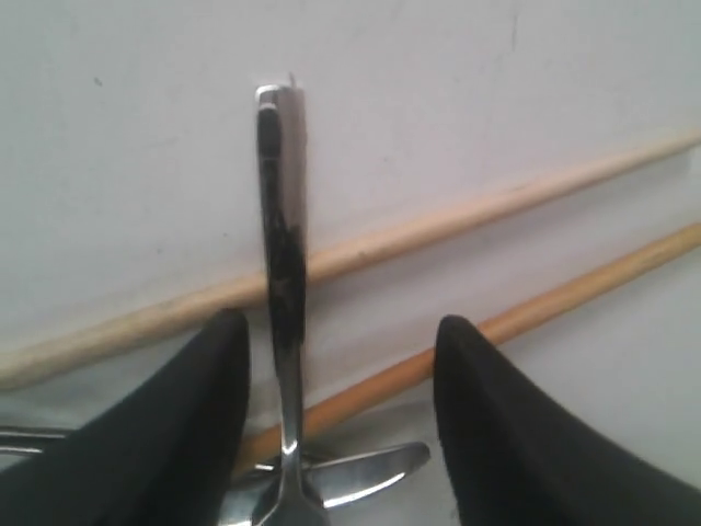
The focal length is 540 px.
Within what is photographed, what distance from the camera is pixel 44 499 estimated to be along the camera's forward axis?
0.062m

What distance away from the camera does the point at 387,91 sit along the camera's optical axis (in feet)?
0.370

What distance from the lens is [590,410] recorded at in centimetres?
15.6

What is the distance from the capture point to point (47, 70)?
0.327 feet

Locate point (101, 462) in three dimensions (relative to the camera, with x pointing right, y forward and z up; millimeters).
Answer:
(-31, 69, -28)

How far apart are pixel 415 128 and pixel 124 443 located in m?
0.081

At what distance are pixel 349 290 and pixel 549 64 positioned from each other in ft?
0.220

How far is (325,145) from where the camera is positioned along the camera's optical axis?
113mm

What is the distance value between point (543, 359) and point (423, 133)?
0.072m

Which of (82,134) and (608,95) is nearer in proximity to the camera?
(82,134)

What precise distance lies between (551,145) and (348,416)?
0.257 feet

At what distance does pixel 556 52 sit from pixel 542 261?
49 mm

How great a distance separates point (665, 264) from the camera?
0.144 m

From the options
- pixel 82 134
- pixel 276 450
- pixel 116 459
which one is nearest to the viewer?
pixel 116 459

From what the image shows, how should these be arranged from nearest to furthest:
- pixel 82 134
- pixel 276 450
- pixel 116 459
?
pixel 116 459, pixel 82 134, pixel 276 450

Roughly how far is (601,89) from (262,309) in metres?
0.092

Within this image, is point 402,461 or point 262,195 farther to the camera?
point 402,461

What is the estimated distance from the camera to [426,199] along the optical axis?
0.122m

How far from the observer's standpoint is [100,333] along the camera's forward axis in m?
0.113

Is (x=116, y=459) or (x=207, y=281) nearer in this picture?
(x=116, y=459)

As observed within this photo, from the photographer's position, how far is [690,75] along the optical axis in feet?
0.421

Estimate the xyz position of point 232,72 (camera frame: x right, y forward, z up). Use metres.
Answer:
(-0.023, 0.105, 0.032)

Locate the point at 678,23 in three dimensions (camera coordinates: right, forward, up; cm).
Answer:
(7.5, 12.4, 4.9)
